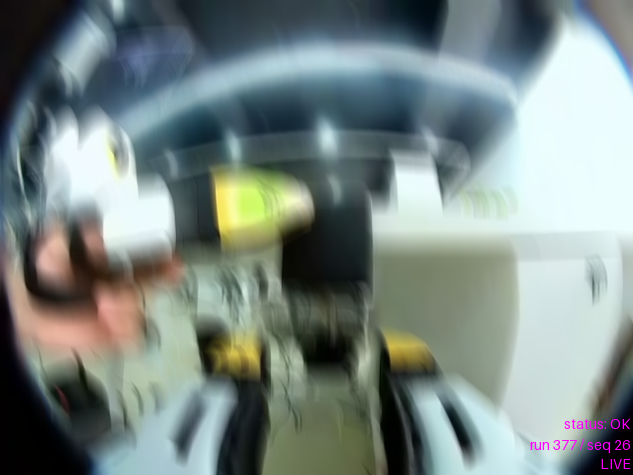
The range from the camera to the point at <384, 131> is 2.86 m.
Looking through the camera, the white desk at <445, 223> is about 0.11 m away.
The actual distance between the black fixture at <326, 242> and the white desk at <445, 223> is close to 0.07 m.
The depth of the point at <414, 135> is 2.85 m.
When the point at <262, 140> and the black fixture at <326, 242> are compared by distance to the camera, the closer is the black fixture at <326, 242>.
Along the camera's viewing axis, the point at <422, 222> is 0.11 m out.
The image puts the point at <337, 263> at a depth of 0.11 m.
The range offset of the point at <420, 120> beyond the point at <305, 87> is 0.40 m.
